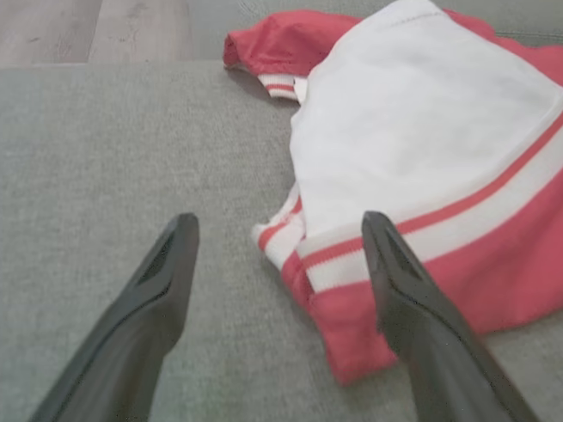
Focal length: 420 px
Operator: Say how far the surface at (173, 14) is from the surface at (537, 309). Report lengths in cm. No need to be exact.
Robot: Approximately 138 cm
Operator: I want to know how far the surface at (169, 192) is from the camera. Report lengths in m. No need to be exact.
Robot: Approximately 0.16 m
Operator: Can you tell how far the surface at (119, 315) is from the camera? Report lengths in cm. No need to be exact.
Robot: Approximately 7 cm
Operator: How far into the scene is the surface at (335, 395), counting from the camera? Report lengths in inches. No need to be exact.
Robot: Approximately 4 in
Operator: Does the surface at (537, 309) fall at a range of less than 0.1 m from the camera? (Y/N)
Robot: N
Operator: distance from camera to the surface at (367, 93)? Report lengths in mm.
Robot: Approximately 164 mm
